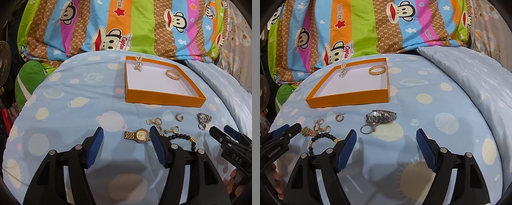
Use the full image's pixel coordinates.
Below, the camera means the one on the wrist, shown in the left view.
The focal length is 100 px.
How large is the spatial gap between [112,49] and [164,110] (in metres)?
0.407

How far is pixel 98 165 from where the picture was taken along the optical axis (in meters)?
0.102

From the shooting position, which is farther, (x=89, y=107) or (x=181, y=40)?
(x=181, y=40)

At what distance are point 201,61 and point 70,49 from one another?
35.22 inches

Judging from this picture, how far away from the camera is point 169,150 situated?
7.2cm

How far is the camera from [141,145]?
0.426 feet

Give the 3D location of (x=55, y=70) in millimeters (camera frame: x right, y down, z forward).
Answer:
(-250, -112, 260)

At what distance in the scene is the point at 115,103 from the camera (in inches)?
7.18

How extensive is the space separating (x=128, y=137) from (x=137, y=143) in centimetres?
1.7

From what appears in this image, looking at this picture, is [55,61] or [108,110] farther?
[55,61]

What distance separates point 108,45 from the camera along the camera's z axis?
425mm

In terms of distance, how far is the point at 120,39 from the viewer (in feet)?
1.412

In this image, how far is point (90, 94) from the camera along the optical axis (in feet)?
0.640

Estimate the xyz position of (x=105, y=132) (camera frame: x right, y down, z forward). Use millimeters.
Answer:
(-30, 44, 139)

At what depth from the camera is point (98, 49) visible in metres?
0.429

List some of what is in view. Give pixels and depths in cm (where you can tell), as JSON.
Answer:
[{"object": "monkey-print quilt", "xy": [126, 27], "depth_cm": 40.6}, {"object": "green plush", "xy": [29, 78]}, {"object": "small hoop", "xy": [178, 117]}, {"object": "gold bangle", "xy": [172, 74]}, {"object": "gold watch", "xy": [138, 134], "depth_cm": 13.6}, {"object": "dark bead bracelet", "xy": [181, 137]}]

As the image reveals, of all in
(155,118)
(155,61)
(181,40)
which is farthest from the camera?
(181,40)

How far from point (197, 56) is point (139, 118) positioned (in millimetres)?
685
